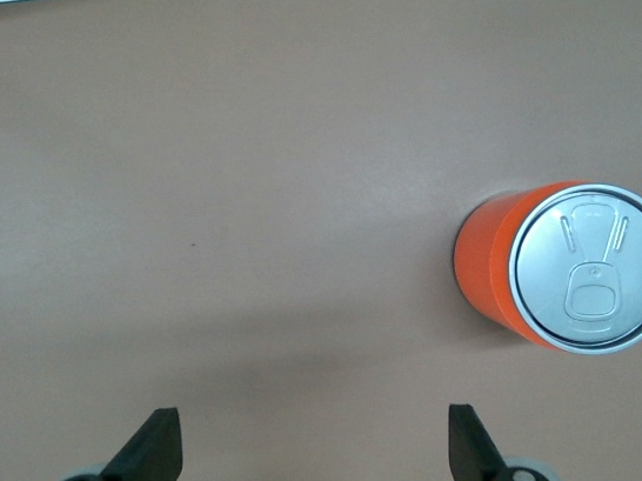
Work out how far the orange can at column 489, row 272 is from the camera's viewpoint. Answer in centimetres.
47.2 centimetres.

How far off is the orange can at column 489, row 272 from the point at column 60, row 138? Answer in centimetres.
61.4 centimetres.

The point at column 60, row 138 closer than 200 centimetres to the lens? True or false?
True.

